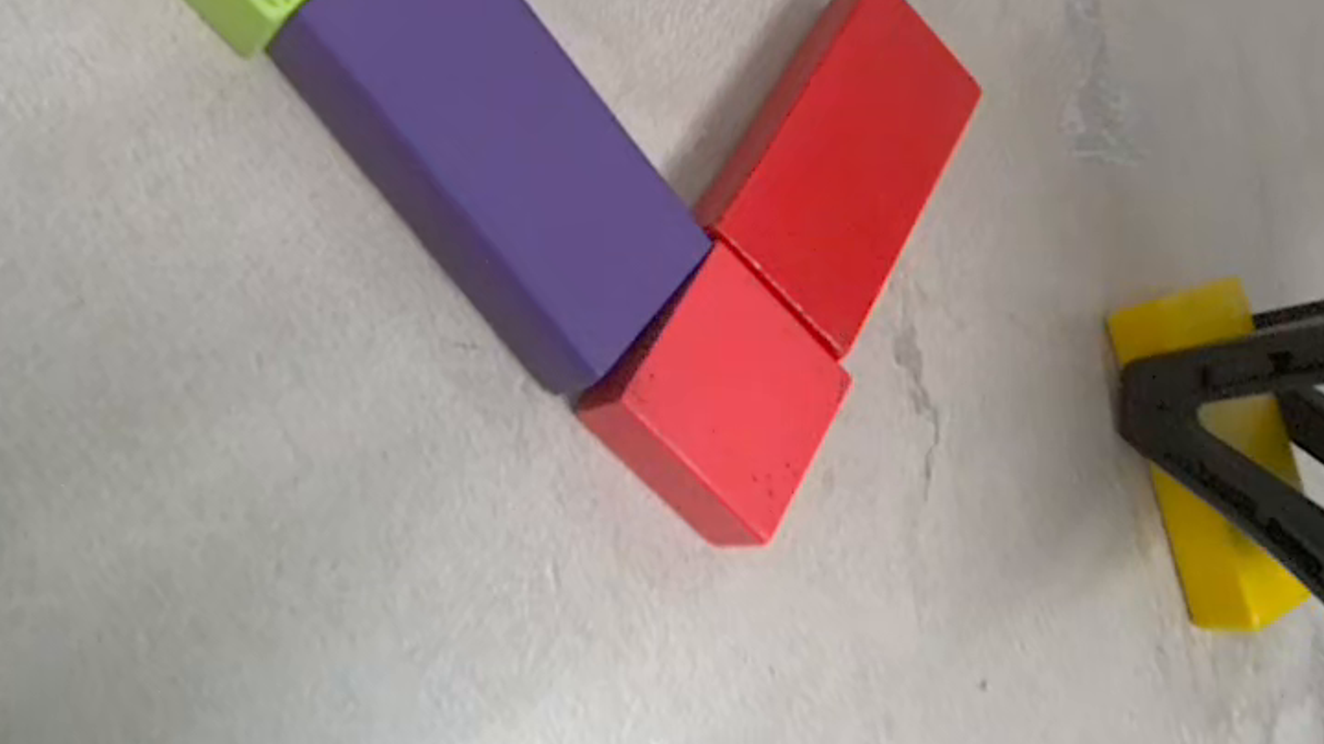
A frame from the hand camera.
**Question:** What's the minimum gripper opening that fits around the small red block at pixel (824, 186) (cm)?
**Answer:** 3.2 centimeters

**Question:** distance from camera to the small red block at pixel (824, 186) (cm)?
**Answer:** 20.0 centimeters

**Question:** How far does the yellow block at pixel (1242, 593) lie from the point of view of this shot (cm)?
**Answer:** 23.6 centimeters

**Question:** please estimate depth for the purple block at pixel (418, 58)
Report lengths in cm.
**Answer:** 16.5 centimeters

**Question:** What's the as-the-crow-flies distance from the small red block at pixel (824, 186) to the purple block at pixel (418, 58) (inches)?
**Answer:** 2.7 inches

